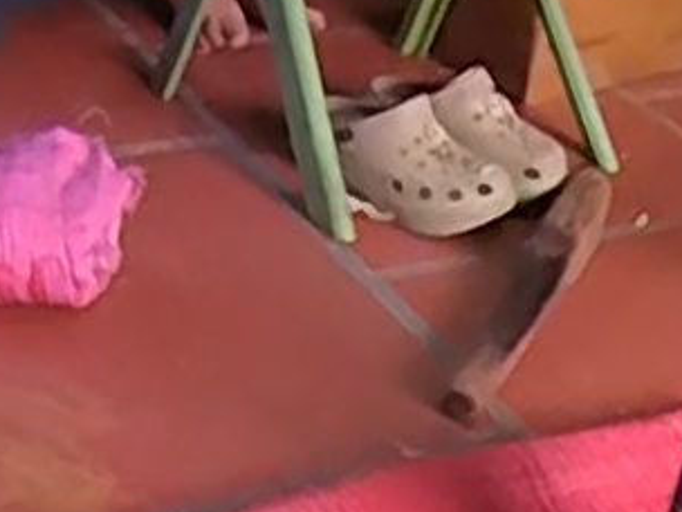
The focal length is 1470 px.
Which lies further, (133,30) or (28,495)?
(133,30)

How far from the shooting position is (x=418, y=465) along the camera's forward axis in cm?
100.6

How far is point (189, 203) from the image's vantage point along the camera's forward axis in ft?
4.252

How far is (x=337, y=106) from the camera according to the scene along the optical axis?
1374mm

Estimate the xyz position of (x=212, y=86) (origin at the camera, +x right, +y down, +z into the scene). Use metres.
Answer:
(-0.138, -0.181, 1.582)

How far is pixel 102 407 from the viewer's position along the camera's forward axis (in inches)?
41.38

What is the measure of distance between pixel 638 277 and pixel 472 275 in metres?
0.142

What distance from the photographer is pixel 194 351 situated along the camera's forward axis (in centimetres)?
111.0

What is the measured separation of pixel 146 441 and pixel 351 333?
19.5 cm

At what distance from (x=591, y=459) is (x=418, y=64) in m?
0.708

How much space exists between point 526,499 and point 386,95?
510 mm

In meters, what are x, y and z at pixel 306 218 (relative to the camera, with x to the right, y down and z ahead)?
(-0.031, -0.033, 1.327)

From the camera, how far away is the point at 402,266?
129.2cm

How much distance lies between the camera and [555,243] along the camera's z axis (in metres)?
1.265

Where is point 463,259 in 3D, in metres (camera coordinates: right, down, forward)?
(0.107, 0.003, 1.288)

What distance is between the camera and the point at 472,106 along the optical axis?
1355 mm

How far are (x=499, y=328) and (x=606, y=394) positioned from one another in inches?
4.43

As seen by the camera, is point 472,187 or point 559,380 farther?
point 472,187

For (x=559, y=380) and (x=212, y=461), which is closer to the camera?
(x=212, y=461)

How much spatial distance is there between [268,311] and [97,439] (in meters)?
0.185

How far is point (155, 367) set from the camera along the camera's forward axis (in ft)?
3.570

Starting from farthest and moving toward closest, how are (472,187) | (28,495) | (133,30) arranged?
(133,30), (472,187), (28,495)

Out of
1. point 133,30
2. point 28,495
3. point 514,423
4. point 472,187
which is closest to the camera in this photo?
point 28,495
